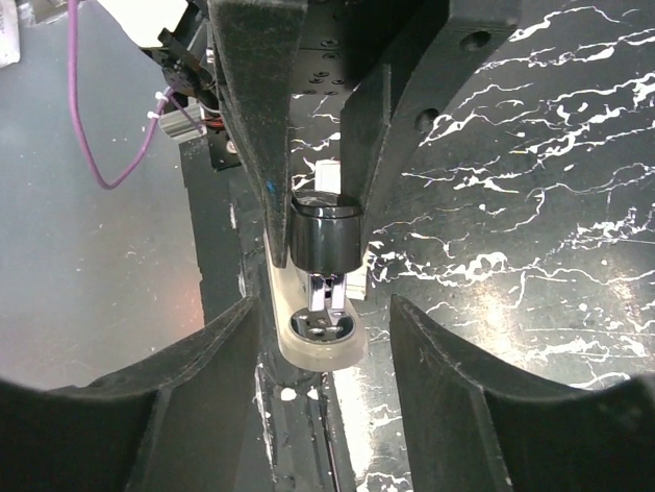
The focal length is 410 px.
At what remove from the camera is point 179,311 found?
49.0cm

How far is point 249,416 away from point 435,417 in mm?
403

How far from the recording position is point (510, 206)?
0.426 meters

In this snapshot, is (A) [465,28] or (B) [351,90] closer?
(A) [465,28]

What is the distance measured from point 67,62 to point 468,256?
64.9cm

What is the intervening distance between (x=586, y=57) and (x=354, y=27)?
1.436ft

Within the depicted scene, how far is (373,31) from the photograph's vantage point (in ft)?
0.419

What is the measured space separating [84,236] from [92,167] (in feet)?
0.313

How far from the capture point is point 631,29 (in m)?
0.435

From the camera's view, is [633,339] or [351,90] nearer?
[351,90]

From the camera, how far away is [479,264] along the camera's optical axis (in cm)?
42.1

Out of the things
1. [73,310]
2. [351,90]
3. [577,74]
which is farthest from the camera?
[73,310]

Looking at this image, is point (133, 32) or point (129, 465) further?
point (133, 32)

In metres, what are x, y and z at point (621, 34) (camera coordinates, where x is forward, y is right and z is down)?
(0.436, 0.316, -0.227)

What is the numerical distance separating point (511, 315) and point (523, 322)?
0.012 meters

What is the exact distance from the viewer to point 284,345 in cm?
16.9

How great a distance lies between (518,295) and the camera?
16.00 inches

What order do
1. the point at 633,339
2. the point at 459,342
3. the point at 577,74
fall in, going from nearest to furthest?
the point at 459,342 → the point at 633,339 → the point at 577,74

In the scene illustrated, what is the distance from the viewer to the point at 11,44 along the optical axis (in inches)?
25.12

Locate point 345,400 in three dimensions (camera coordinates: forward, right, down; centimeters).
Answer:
(42.4, 1.9, 16.1)

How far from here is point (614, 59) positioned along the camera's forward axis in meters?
0.432

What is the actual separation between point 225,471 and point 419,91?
0.118 metres

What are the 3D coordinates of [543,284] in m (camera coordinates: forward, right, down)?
(0.403, 0.215, 0.038)
